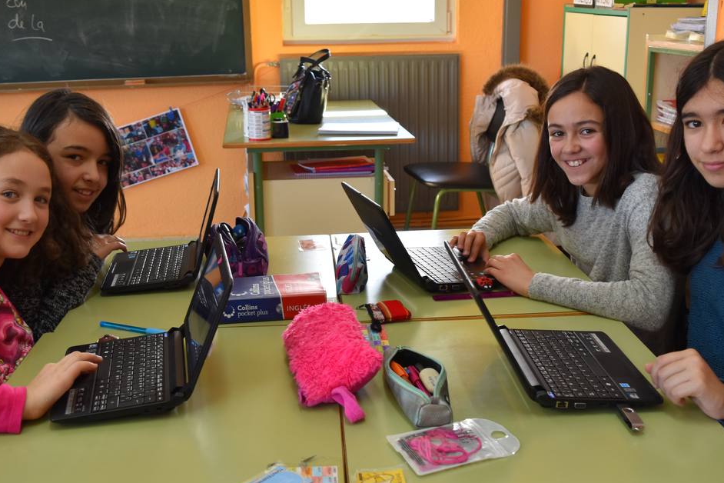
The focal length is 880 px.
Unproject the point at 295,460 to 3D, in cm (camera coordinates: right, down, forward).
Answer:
(-9, 29, 117)

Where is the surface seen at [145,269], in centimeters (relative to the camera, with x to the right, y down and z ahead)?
(-50, 6, 203)

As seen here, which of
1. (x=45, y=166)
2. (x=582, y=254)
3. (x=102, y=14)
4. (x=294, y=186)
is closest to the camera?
(x=45, y=166)

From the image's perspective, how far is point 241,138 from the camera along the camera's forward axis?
3.44 m

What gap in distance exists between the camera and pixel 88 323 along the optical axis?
1728 mm

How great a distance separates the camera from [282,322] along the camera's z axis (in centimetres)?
171

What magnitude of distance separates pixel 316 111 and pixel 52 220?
203cm

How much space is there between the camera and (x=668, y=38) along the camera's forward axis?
10.7 feet

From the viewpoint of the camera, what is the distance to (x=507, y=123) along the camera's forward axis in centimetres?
344

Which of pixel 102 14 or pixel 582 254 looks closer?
pixel 582 254

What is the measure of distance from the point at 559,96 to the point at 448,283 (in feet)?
1.77

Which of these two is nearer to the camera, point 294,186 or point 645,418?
point 645,418

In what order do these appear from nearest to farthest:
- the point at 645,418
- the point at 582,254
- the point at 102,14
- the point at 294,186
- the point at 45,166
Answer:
the point at 645,418, the point at 45,166, the point at 582,254, the point at 294,186, the point at 102,14

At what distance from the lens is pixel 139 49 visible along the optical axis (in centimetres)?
442

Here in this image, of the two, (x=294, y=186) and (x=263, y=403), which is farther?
(x=294, y=186)

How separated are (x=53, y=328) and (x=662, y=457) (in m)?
1.25

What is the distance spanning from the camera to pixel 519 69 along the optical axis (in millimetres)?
3669

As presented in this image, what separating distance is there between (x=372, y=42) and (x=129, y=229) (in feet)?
5.42

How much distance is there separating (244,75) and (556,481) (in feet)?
12.1

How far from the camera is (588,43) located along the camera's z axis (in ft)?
13.6

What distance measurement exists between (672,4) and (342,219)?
1.61m

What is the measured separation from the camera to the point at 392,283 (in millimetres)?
1909

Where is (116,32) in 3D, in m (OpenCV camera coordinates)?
(-1.22, -1.04, 4.38)
